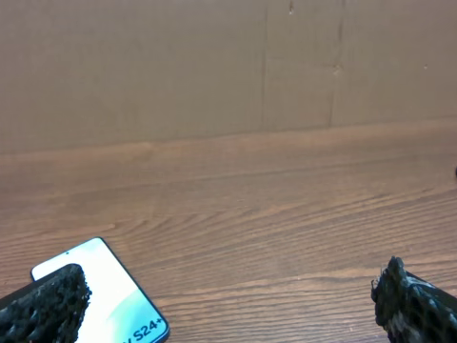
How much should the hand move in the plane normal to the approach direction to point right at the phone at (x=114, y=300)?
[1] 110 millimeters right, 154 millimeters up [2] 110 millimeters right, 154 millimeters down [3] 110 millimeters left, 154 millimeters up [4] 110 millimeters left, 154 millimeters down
4
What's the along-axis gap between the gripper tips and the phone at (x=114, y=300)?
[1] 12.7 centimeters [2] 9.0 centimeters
1
